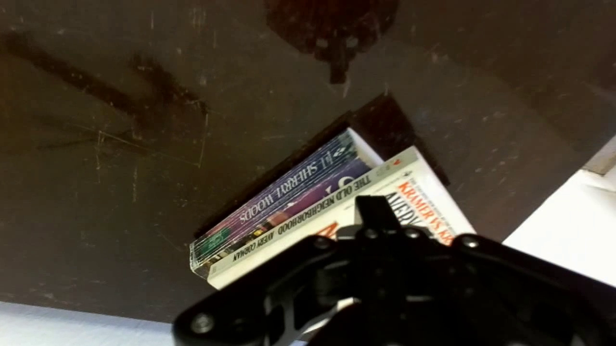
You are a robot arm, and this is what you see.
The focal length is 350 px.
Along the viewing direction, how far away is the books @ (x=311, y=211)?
roughly 0.232 metres

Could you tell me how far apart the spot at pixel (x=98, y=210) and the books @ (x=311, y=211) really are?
roughly 0.174 metres

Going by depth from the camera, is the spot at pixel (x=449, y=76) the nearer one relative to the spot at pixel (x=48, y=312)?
yep

